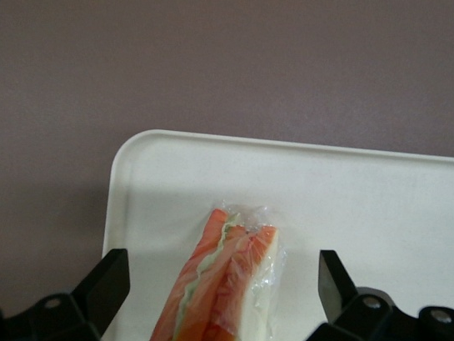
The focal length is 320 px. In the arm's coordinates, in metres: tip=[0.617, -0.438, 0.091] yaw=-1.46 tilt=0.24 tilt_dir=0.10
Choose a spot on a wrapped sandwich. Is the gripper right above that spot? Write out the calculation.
Wrapped sandwich: pixel (227, 284)
Spot straight below the gripper: (231, 235)
Gap right in the picture ≈ 0.000 m
Gap up in the picture ≈ -0.021 m
Picture right, in the arm's axes = (cos(yaw), sin(yaw)) = (cos(-1.46), sin(-1.46)) = (0.111, -0.994)
Picture up, in the arm's axes = (-sin(yaw), cos(yaw)) = (0.994, 0.111)
Move = gap right · picture right + gap up · picture up = 0.000 · (0.111, -0.994) + (-0.021) · (0.994, 0.111) = (-0.021, -0.002) m
Goal = tip + move = (0.617, -0.438) + (-0.021, -0.002) = (0.596, -0.440) m
Distance to move = √((-0.021)² + (-0.002)²) = 0.021 m
Lined up (within 0.02 m)? 0.021 ≥ 0.02, so no
